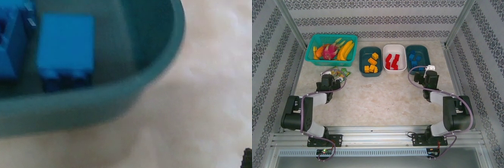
Question: Gripper pointing at the dark teal tub located at (165, 11) with under 0.79 inches of offset from its axis?
Answer: nope

Question: What's the distance to the dark teal tub located at (165, 11) from the camera position? Roughly is fine.
Answer: 6 inches

